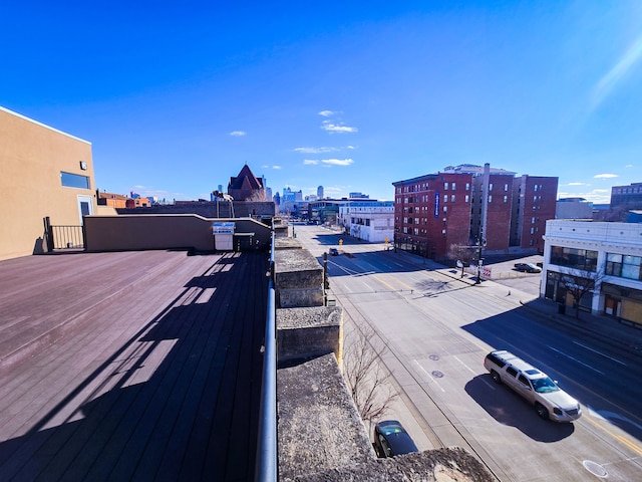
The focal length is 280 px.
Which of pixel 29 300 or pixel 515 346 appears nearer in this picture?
pixel 29 300

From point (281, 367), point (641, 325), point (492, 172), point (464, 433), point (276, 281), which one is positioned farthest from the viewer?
point (492, 172)

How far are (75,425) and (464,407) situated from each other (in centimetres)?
1368

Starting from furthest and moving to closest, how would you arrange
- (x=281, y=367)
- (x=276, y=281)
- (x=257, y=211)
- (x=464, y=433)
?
(x=257, y=211) → (x=464, y=433) → (x=276, y=281) → (x=281, y=367)

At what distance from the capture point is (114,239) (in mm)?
11828

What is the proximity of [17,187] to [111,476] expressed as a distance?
13044mm

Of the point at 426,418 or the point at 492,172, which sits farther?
the point at 492,172

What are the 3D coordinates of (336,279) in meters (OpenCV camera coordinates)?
(1.81, 4.48, 33.03)

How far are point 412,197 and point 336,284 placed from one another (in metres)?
29.7

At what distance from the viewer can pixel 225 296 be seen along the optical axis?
6305 mm

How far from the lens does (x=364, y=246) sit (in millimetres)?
59938

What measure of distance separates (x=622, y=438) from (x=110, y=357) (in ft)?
54.1

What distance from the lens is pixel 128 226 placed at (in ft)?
39.0

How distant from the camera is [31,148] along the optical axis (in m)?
11.0

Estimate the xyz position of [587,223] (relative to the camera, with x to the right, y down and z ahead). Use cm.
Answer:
(2080, -137, 2222)

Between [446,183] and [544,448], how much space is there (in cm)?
4117

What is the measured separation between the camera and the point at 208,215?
38.4 meters

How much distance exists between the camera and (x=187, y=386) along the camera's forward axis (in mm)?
3234

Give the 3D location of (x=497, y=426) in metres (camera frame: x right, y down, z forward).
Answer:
(6.80, 7.15, 10.98)

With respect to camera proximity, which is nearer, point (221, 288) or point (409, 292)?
point (221, 288)

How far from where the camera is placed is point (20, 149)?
10.5 m

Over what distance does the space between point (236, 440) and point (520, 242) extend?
64.3 m

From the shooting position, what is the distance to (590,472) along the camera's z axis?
356 inches
